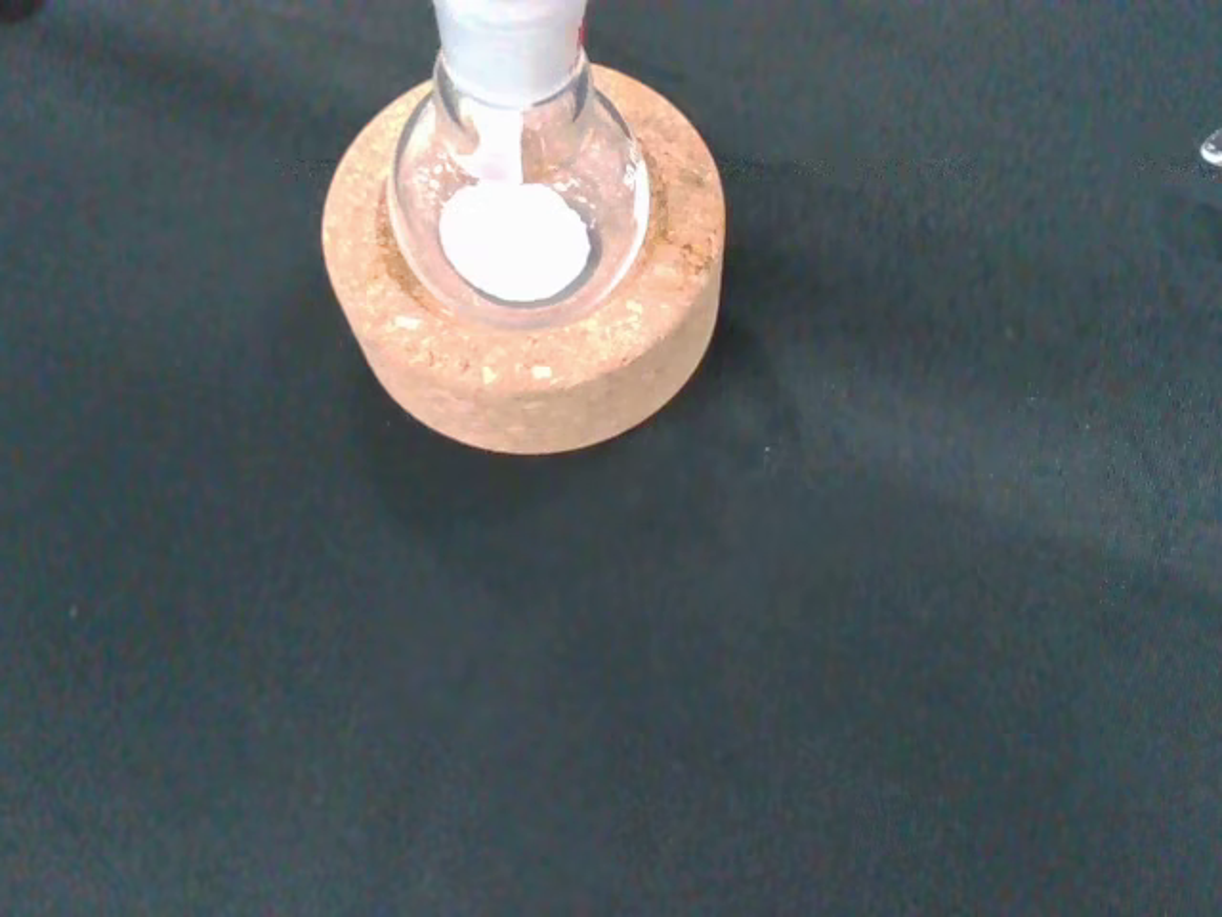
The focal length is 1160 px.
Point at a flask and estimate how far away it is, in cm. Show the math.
Location: (518, 232)
Edge pixels: (394, 164), (646, 164)
Span in the image = 646 − 394 = 252 px
Real span ≈ 4.7 cm
Depth = focal length × real span / span in the image = 1160 × 4.7 / 252 = 21.6 cm
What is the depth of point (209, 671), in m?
0.220
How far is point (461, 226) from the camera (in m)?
0.213
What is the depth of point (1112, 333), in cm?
24.6
